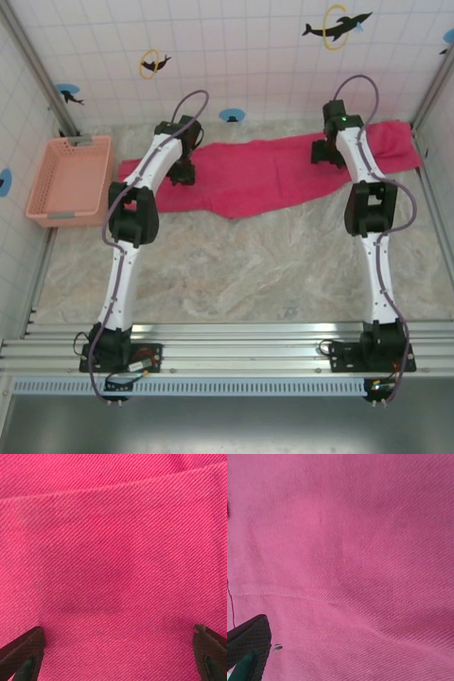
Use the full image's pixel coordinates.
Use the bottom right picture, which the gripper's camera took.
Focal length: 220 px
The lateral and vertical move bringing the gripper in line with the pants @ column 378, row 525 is two millimetres to the right and thirty-one millimetres up.
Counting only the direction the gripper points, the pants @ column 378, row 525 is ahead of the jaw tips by forty millimetres.
